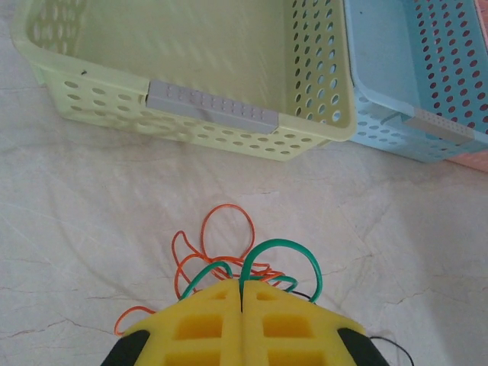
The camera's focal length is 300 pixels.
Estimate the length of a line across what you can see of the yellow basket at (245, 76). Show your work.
Actual span: about 20.7 cm
Edge pixels: (38, 80), (350, 80)
Span in pixels = 350 - 38 = 312 px
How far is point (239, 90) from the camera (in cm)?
28.1
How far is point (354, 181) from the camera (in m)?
0.311
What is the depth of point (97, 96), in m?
0.179
